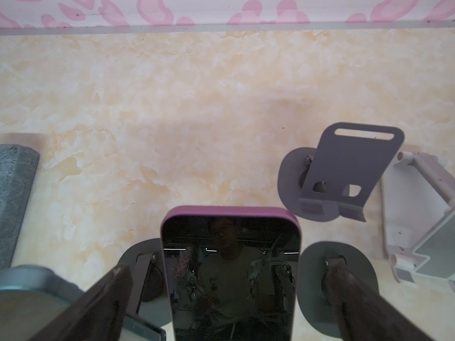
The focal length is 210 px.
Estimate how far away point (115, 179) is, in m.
0.267
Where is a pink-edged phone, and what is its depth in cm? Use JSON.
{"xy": [230, 249], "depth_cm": 10.4}
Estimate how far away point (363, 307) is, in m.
0.071
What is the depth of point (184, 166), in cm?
26.6
